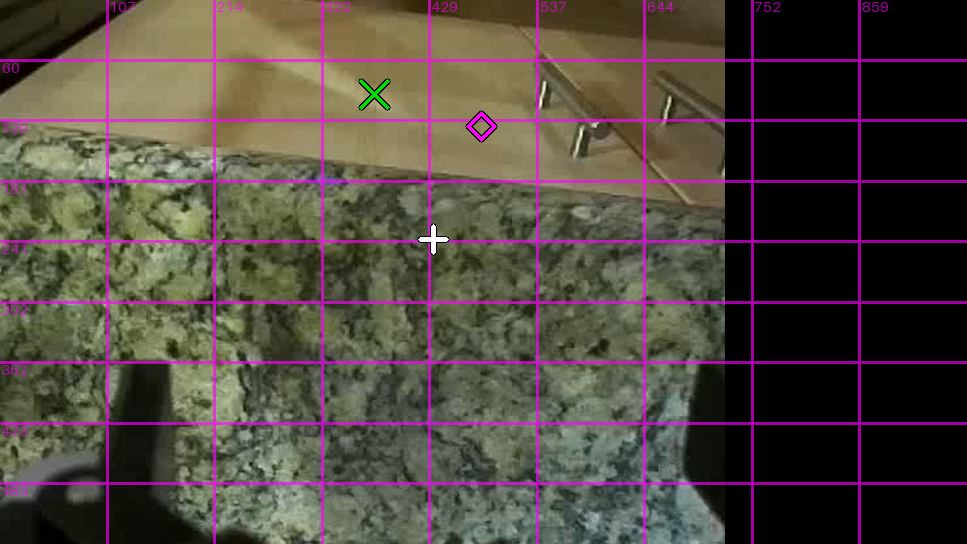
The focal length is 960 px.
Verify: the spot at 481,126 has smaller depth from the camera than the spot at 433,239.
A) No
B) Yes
A)
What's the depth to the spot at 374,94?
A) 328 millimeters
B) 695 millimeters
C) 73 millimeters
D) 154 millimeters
B)
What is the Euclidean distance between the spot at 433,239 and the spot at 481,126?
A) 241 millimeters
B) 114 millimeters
A)
